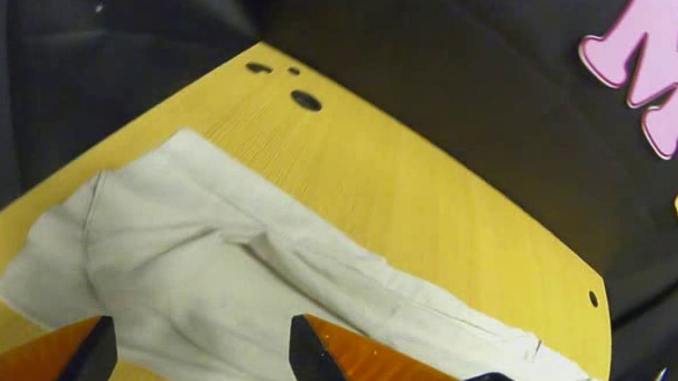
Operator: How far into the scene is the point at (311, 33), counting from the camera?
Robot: ~57.7 cm
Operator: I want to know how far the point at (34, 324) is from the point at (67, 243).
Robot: ~7.3 cm
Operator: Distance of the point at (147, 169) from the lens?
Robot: ~29.3 cm
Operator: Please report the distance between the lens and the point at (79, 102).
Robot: ~49.9 cm
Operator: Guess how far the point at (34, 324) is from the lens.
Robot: ~15.4 cm
